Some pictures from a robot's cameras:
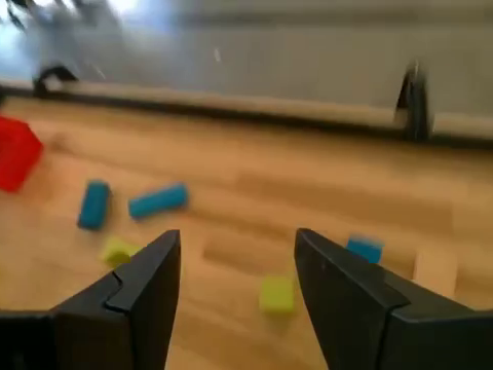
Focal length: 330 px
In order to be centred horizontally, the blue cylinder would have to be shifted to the right.
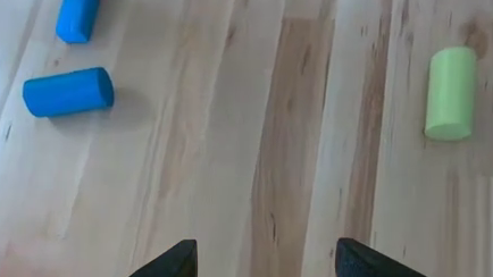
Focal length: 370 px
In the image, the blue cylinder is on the left.
